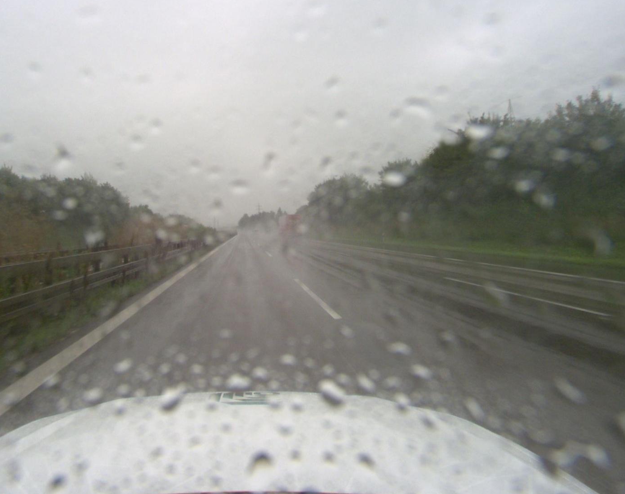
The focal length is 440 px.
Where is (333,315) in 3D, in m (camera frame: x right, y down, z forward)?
(0.28, 1.16, 7.88)

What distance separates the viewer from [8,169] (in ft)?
175

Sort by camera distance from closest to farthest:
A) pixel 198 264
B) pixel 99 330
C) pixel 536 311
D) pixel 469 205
1. pixel 99 330
2. pixel 536 311
3. pixel 198 264
4. pixel 469 205

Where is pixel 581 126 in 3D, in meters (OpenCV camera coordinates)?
(15.35, -7.12, 28.68)

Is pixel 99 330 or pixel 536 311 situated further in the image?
pixel 536 311

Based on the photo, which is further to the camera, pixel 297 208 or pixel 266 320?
pixel 297 208

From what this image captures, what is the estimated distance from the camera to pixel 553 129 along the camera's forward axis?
3058 centimetres

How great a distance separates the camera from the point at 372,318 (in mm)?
7575

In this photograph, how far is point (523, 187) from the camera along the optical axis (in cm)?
3508

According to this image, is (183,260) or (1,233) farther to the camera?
(183,260)

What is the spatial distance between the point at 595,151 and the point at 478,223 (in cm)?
919

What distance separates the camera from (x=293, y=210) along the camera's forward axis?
70.3m

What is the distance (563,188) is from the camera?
31.0 meters

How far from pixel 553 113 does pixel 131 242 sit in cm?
2781

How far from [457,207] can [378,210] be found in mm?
23822

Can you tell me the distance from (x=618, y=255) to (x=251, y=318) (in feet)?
65.5

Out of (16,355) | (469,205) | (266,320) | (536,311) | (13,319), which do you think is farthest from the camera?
(469,205)

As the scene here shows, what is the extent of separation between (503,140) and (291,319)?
31.6 meters

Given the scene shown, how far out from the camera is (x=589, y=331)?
6942 mm

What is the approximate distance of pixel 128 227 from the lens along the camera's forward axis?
1778 centimetres

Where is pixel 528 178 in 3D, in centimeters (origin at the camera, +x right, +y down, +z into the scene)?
(1463, -482, 3372)

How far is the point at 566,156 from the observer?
30662 millimetres

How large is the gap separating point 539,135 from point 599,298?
2578 cm
